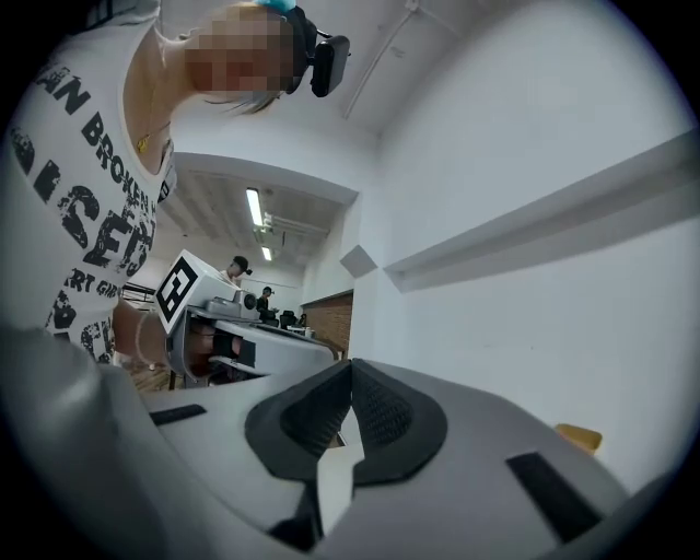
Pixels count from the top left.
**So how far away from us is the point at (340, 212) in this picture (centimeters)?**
296

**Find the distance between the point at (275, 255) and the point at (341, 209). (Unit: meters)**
3.69

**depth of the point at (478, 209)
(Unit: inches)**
21

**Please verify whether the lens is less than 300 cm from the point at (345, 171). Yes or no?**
yes

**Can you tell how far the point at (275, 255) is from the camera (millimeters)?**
5563

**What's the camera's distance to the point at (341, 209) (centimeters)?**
297

